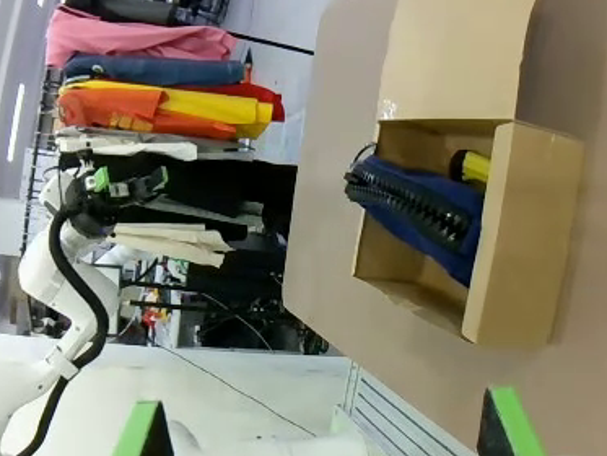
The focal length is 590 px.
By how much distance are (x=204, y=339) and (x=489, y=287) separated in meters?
2.934

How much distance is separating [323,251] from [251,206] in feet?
3.813

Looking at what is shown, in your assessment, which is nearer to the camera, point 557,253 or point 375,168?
point 557,253

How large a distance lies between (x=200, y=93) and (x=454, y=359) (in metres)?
1.569

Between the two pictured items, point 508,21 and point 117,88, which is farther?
point 117,88

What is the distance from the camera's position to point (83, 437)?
1715 mm

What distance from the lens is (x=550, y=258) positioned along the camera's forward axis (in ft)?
1.536

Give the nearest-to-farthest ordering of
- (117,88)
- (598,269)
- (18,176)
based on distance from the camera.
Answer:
(598,269), (117,88), (18,176)

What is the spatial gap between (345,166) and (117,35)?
1.393m

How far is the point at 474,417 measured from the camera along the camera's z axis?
0.563m

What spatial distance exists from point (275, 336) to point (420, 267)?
2.492 meters

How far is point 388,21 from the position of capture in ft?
2.763

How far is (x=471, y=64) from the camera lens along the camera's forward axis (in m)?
0.498

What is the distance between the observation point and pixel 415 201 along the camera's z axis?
19.69 inches

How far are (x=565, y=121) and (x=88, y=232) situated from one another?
2.247 ft

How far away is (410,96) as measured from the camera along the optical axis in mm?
590

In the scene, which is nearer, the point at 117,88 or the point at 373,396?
the point at 373,396

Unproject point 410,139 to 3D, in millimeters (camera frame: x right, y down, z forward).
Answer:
(122, -101, 661)

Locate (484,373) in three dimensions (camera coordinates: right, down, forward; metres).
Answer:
(0.180, 0.145, 0.561)

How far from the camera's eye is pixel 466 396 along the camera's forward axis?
0.581 m

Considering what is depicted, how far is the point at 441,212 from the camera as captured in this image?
0.480 metres

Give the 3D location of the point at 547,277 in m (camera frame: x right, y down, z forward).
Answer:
(0.206, 0.042, 0.470)

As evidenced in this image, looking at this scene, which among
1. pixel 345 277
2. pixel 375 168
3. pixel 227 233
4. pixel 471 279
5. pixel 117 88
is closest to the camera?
pixel 471 279
